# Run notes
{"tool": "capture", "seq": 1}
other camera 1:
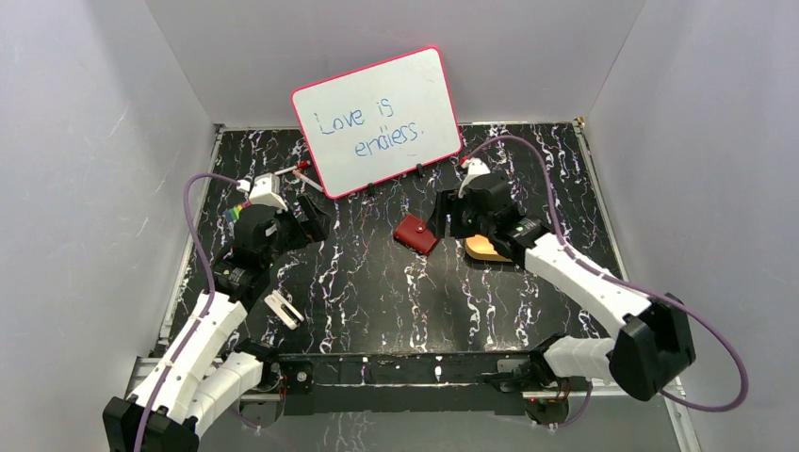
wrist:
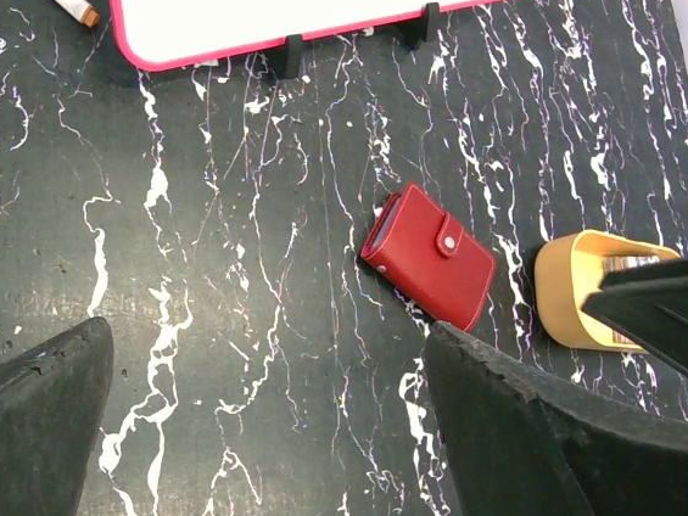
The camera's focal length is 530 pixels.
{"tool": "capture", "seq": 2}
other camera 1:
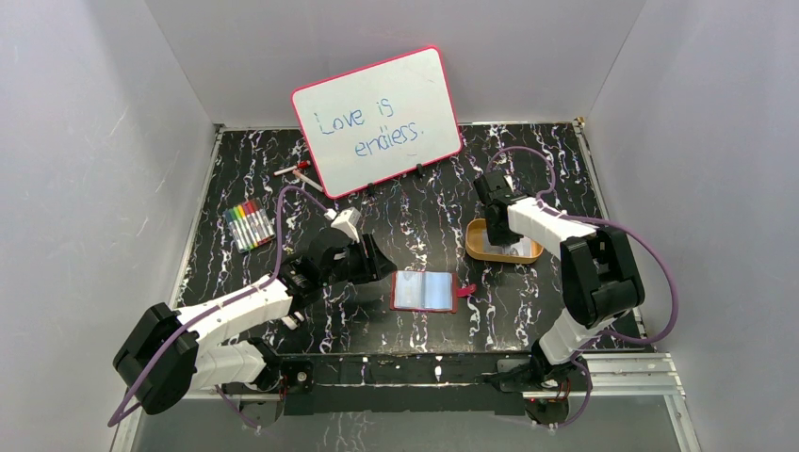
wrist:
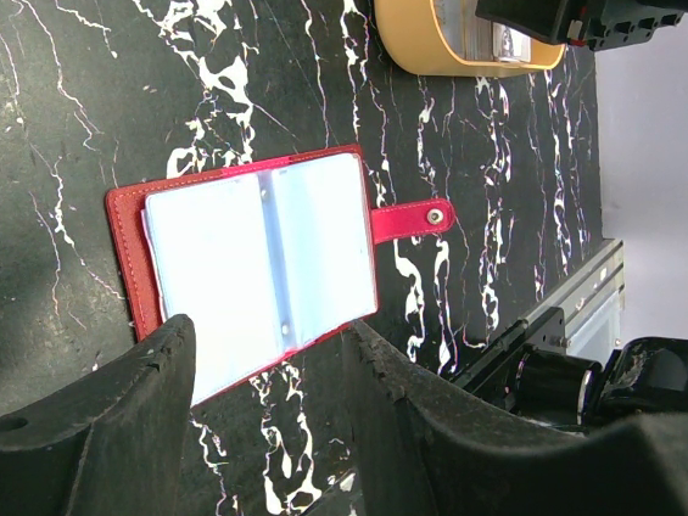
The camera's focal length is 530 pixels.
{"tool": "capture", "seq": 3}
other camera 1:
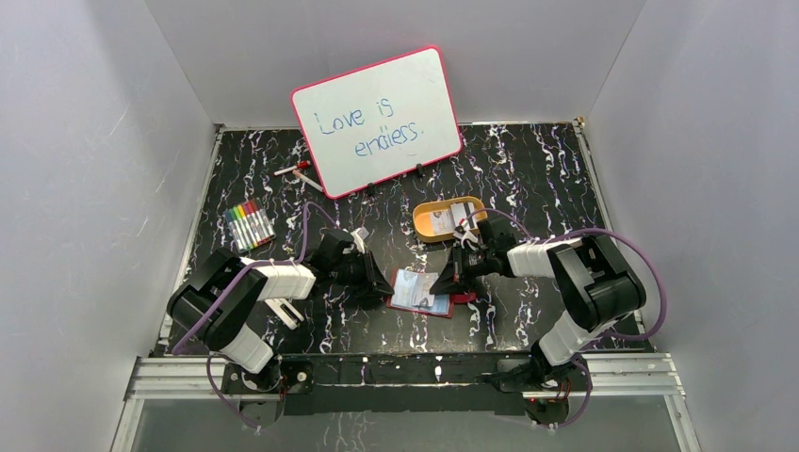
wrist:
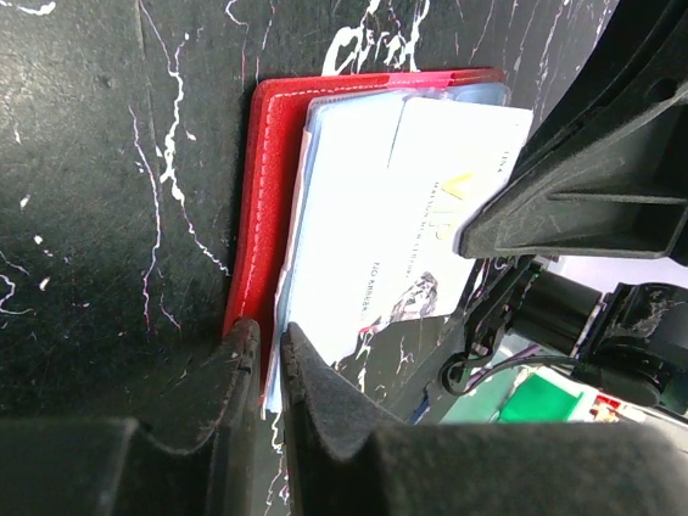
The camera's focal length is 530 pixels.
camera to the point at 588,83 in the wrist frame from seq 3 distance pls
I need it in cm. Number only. 20.5
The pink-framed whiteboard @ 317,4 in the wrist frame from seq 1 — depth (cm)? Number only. 37.8
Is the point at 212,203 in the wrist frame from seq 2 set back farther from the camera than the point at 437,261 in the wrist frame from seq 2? Nope
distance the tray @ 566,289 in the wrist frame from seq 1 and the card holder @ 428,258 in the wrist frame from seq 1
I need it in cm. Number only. 13.6
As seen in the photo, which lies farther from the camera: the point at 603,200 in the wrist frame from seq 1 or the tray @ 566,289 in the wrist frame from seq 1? point at 603,200 in the wrist frame from seq 1
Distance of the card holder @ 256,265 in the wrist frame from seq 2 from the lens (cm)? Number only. 25.5
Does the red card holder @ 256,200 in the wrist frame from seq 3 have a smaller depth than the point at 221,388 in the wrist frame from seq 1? Yep
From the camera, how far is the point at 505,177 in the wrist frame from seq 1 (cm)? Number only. 51.6
